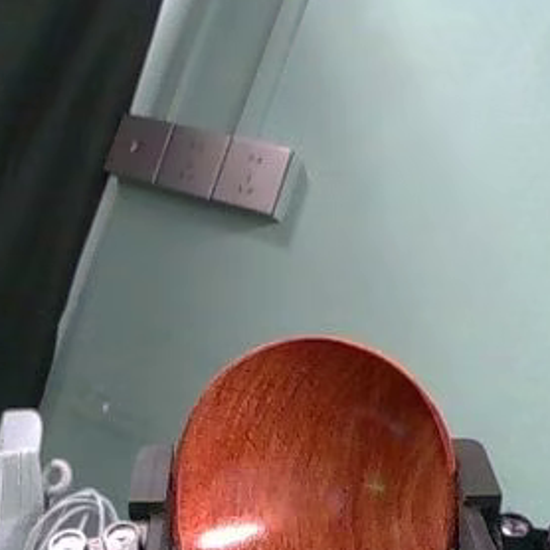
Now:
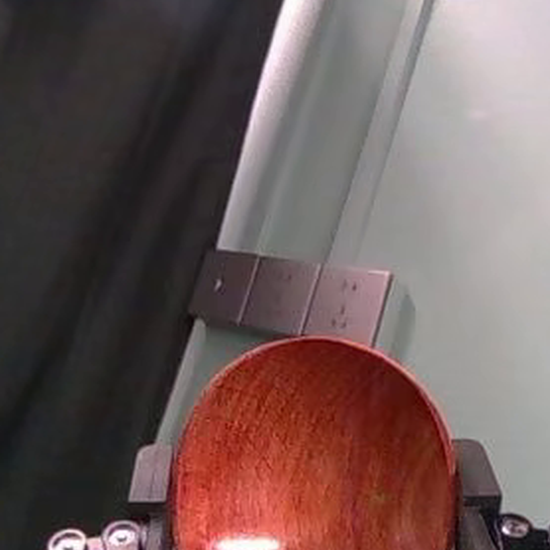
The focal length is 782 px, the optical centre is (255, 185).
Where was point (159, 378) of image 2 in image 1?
[76, 227]
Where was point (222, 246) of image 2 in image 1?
[135, 111]
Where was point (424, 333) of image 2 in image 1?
[315, 203]
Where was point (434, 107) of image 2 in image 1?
[336, 4]
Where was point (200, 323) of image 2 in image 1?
[114, 179]
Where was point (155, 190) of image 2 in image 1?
[77, 57]
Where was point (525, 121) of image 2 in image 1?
[413, 28]
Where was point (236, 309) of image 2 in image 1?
[150, 171]
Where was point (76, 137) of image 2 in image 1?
[6, 2]
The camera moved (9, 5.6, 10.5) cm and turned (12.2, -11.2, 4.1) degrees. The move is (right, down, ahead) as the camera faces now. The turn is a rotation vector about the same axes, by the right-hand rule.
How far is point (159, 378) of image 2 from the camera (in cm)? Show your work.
In image 1: (76, 227)
Lens distortion: small
Without the rotation = (76, 227) rotated by (-12.2, 11.2, -4.1) degrees = (238, 403)
Disparity in x = 238 - 159 = 79 px
Pixels from centre = 238 - 255 = -17 px
Depth = (focal length × move right - pixels from centre × move ahead) / disparity = (782 × 9 - (-17) × 10.5) / 79 = (7038 - (-178.5)) / 79 = 7216.5 / 79 = 91.3 cm
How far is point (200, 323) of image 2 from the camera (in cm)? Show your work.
In image 1: (114, 179)
Lens distortion: small
Without the rotation = (114, 179) rotated by (-12.2, 11.2, -4.1) degrees = (273, 352)
Disparity in x = 273 - 200 = 73 px
Pixels from centre = 273 - 255 = 18 px
Depth = (focal length × move right - pixels from centre × move ahead) / disparity = (782 × 9 - 18 × 10.5) / 73 = (7038 - 189) / 73 = 6849 / 73 = 93.8 cm
